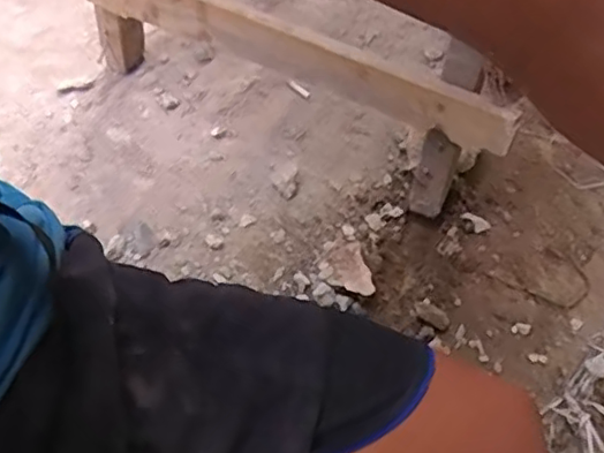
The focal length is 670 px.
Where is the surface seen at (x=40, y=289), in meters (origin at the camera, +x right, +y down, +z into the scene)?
(-0.169, 0.041, 0.429)

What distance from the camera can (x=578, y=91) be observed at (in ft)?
0.384

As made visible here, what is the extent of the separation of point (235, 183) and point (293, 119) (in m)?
0.150

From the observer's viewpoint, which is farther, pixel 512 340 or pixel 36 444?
pixel 512 340

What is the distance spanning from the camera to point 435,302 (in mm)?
787

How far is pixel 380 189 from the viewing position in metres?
0.891

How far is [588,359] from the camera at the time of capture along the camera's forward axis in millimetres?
722

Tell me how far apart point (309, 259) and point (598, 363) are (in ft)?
1.071

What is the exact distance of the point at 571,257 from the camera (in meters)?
0.806

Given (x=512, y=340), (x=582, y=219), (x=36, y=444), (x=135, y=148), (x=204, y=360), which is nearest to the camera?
(x=36, y=444)

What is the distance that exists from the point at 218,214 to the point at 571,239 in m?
0.431

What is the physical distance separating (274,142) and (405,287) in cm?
28.4

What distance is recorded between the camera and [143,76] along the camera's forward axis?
1.023 meters

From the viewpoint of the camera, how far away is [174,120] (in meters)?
0.968

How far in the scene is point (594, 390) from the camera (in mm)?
693

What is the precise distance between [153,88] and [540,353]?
647 mm

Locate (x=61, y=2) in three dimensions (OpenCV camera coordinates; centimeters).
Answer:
(-42.5, -39.5, 115.6)

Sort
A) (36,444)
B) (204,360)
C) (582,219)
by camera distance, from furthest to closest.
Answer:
(582,219)
(204,360)
(36,444)

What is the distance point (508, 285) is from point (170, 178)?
17.55 inches

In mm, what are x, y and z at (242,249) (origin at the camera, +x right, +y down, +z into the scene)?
(-74, 28, 829)

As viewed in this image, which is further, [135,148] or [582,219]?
[135,148]

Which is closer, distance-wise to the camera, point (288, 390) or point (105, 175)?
point (288, 390)

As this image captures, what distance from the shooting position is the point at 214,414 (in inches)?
16.26
